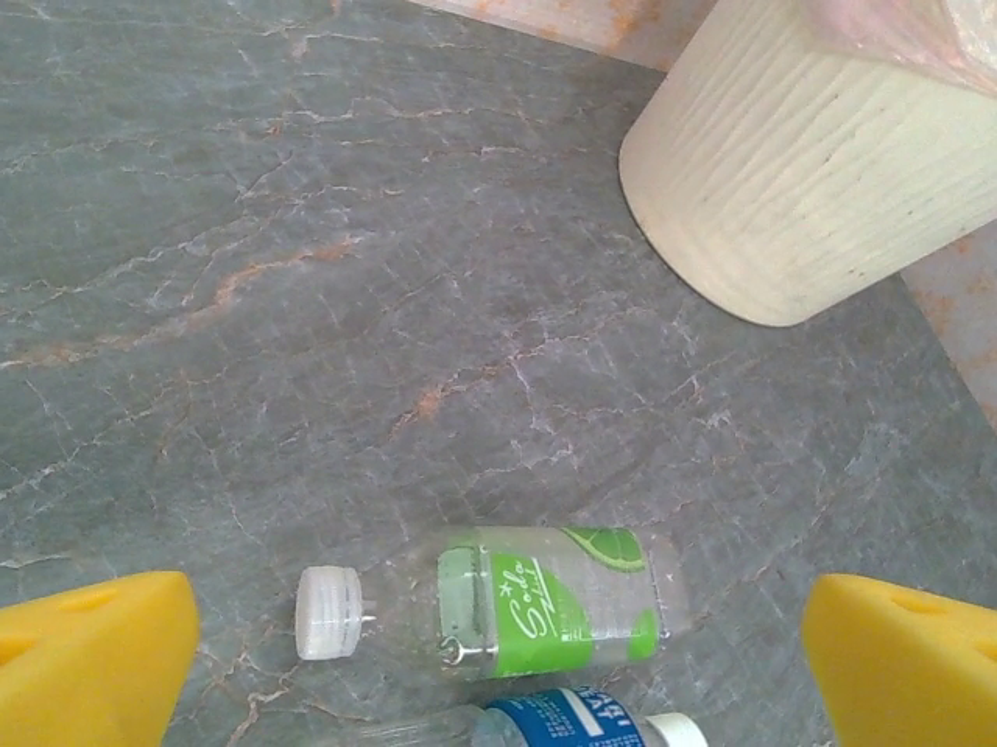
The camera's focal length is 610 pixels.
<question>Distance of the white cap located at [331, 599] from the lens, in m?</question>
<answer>About 0.213 m</answer>
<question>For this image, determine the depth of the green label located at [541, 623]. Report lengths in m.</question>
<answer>About 0.228 m</answer>
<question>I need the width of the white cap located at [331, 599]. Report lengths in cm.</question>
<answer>About 2.3 cm</answer>
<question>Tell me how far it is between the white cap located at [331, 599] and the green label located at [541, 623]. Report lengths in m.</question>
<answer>About 0.077 m</answer>
